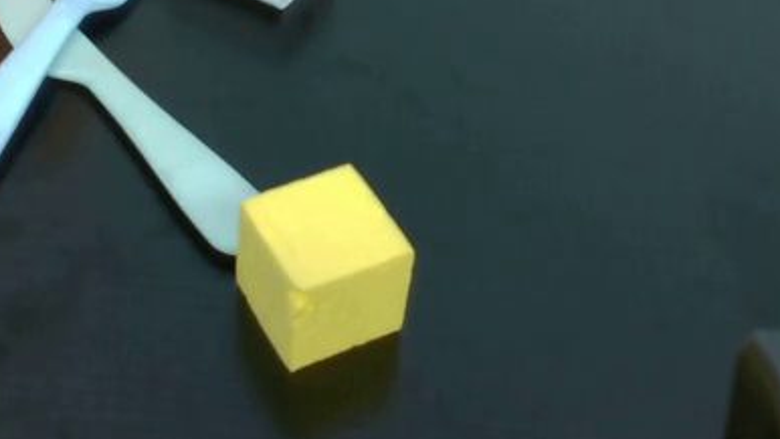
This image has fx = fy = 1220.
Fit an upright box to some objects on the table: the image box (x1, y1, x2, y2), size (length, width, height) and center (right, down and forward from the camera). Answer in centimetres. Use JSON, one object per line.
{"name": "yellow cube", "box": [236, 164, 414, 372], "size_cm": [3.6, 3.5, 3.3], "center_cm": [-1.9, 1.4, 32.9]}

